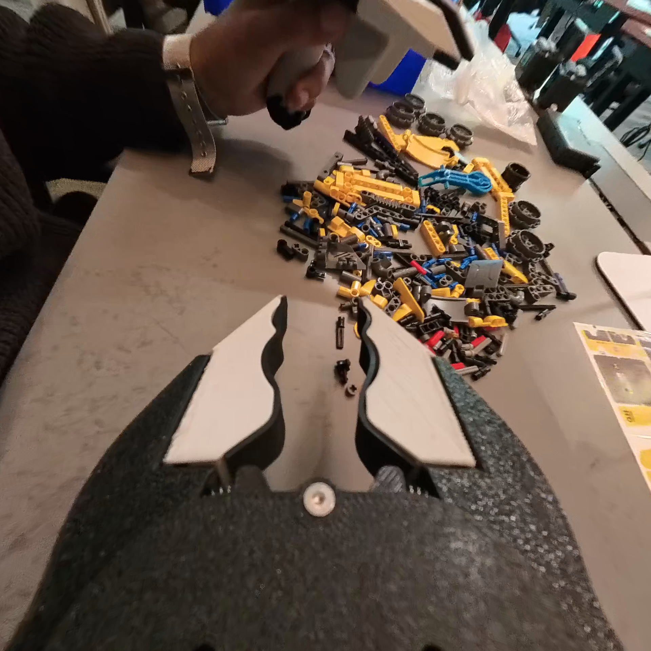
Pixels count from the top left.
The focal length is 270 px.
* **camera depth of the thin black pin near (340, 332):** 8 inches
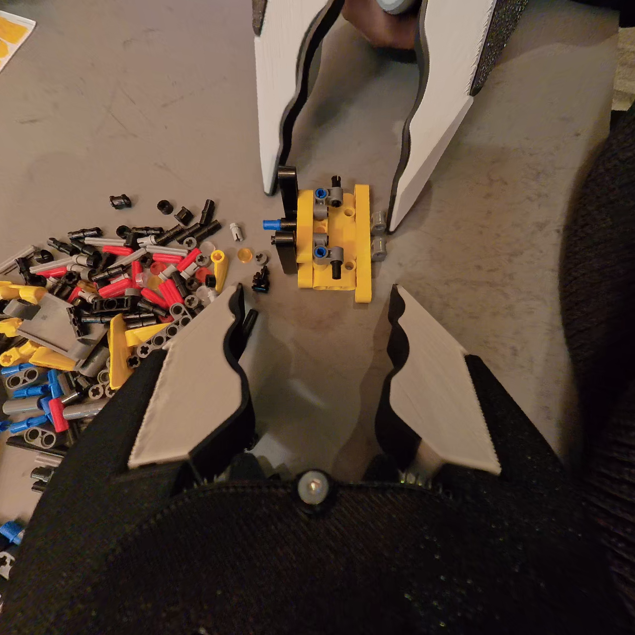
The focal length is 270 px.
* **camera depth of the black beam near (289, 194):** 5 inches
